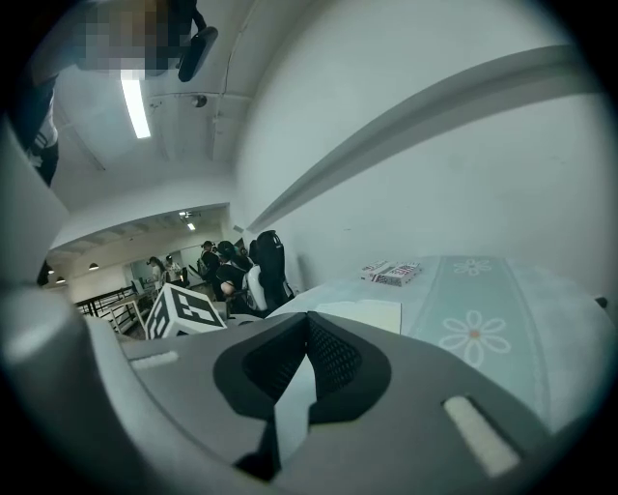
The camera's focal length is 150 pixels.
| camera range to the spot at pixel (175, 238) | 3660 millimeters |
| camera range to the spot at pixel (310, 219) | 1370 millimeters |
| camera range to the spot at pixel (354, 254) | 1048 millimeters |
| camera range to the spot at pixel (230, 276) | 1177 millimeters |
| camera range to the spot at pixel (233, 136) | 2121 millimeters |
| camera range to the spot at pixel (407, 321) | 303 millimeters |
